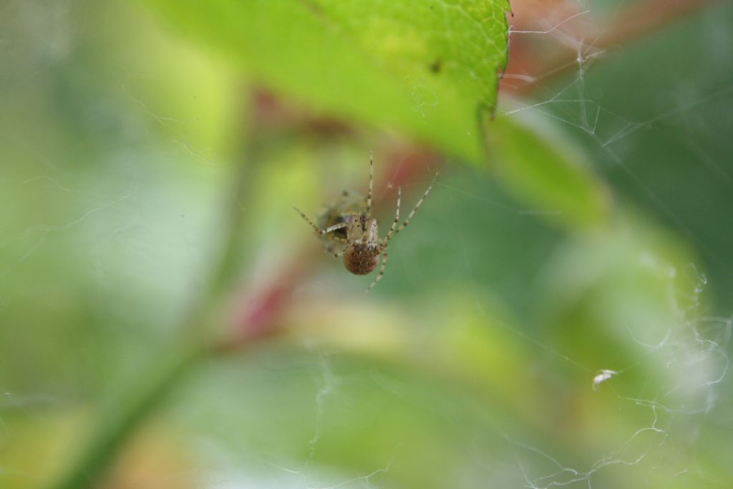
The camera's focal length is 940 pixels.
sensor-to-out-of-focus leaf at pixel (545, 175) distance - 7.0 centimetres
